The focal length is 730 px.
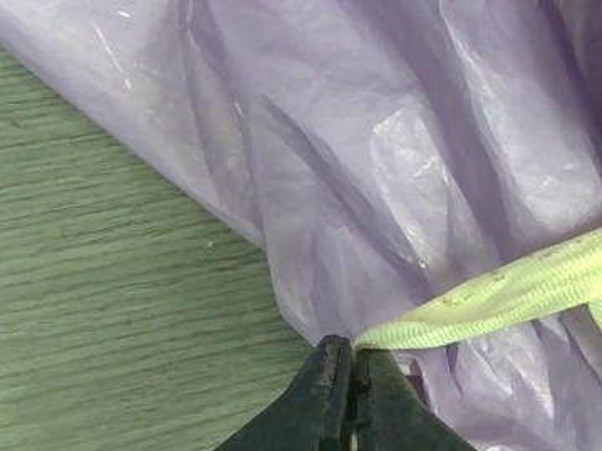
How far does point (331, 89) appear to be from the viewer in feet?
0.519

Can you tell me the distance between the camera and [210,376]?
196 mm

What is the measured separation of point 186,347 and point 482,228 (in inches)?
3.49

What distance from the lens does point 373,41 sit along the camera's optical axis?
158 mm

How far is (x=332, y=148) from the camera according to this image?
6.09 inches

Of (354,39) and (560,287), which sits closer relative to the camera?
(560,287)

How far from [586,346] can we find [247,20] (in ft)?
0.337

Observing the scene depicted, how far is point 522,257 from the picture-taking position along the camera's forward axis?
14.1 centimetres

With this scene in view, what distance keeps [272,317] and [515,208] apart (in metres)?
0.081

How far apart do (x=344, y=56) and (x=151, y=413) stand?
105 mm

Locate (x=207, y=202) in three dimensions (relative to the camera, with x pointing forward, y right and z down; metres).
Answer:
(0.182, -0.023, -0.006)

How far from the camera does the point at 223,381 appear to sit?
196mm

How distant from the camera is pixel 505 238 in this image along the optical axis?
5.61 inches

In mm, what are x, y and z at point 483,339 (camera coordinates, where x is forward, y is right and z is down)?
(143, 37, 23)

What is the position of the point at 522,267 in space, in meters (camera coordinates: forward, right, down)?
(0.132, 0.041, 0.008)

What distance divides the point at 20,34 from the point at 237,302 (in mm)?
83

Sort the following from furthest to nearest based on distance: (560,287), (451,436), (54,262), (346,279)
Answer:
(54,262)
(346,279)
(560,287)
(451,436)

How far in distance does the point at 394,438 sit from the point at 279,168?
0.086m

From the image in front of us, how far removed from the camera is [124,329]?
0.193m

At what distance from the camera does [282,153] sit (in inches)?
6.39

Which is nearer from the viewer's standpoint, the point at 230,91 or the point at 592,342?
the point at 592,342

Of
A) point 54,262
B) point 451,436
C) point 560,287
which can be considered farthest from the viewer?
point 54,262

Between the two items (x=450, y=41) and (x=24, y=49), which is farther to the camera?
(x=24, y=49)
